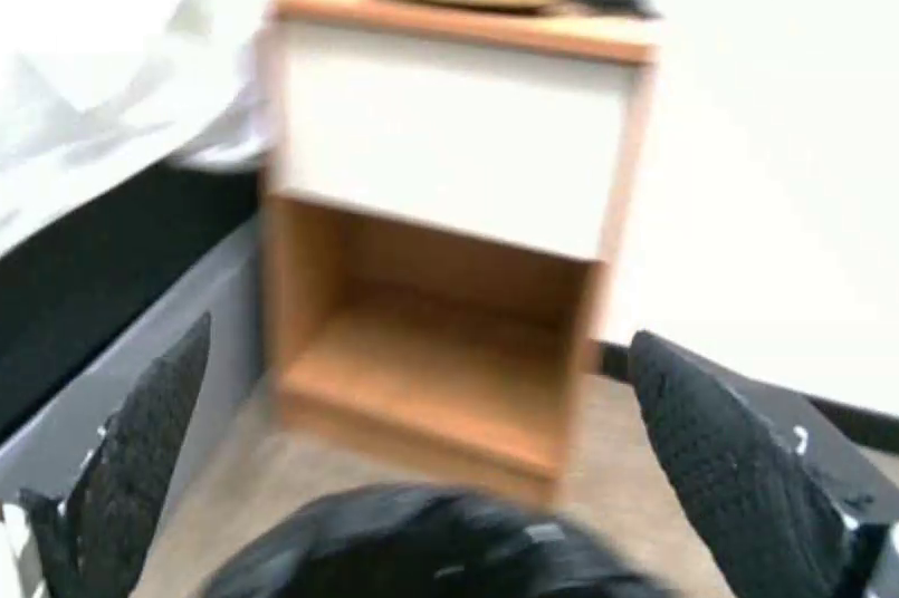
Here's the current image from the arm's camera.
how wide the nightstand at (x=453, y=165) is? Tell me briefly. The real-world width of the nightstand at (x=453, y=165) is close to 15.5 inches.
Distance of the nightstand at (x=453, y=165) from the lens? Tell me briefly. The depth of the nightstand at (x=453, y=165) is 22.4 inches.
